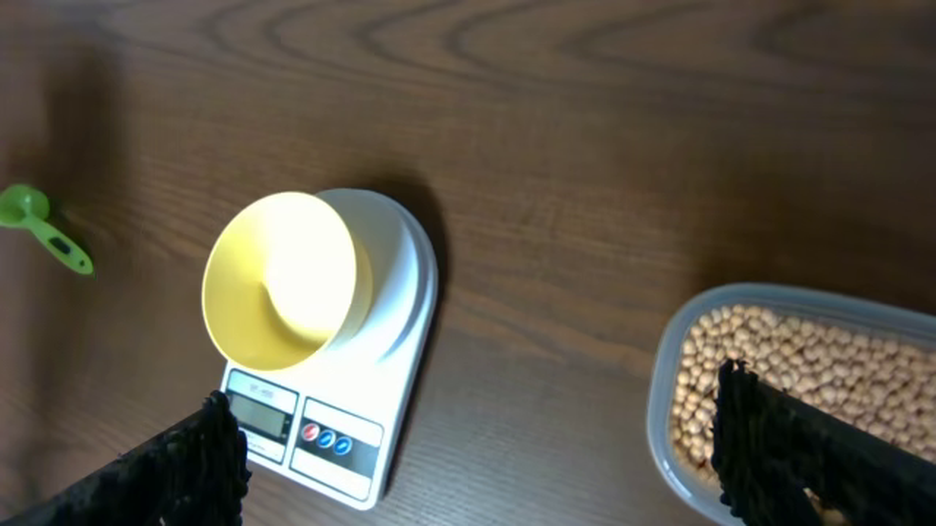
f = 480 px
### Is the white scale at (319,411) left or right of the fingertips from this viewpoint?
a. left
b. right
a

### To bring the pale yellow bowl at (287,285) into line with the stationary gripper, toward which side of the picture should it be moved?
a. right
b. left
a

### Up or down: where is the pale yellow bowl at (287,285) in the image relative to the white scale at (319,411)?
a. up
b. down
a

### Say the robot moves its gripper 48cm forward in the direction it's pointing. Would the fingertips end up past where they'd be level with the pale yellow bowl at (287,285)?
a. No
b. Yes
b

